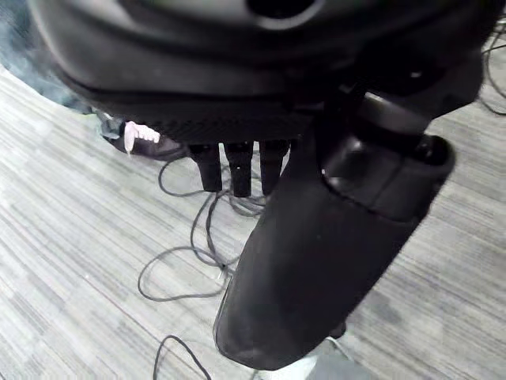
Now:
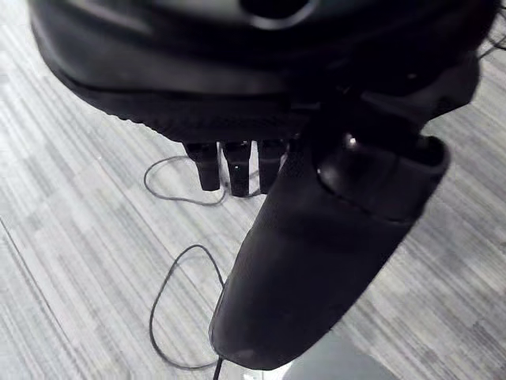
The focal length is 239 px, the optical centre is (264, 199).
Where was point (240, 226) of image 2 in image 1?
hidden
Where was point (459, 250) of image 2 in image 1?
[477, 266]
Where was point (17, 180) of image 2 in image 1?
[10, 324]
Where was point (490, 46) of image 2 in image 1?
hidden
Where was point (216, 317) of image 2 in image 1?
on the gripper
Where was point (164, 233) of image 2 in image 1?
[174, 339]
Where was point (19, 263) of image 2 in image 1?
out of view
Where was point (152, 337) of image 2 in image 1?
out of view
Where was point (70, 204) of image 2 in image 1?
[69, 335]
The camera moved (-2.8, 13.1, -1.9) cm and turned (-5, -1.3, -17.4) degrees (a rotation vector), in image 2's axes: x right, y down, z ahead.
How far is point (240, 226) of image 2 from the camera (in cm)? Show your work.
Same point in image 1: hidden, so can't triangulate
Depth ≈ 67.7 cm
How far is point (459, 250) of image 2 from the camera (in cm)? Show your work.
Same point in image 1: (477, 266)
Lens distortion: small
Without the rotation = (477, 266) rotated by (5, 1.3, 17.4) degrees = (453, 305)
Shift in y = 305 - 250 = 55 px
Pixels from centre = 305 - 199 = 106 px
Depth = (focal length * move down - pixels from centre * move ahead) / shift = (239 * 13.1 - 106 * (-1.9)) / 55 = (3130.9 - (-201.4)) / 55 = 3332.3 / 55 = 60.6 cm
